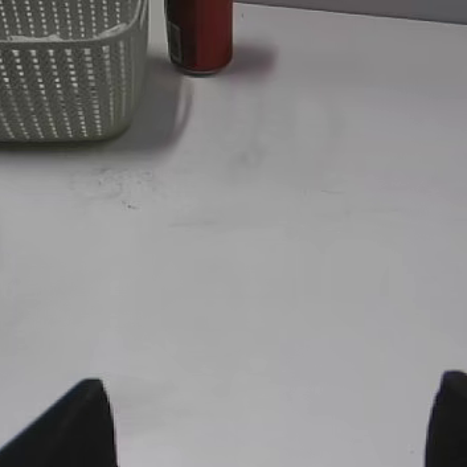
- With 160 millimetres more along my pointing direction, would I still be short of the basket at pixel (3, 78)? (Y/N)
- Y
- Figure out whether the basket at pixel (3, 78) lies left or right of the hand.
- Left, I think.
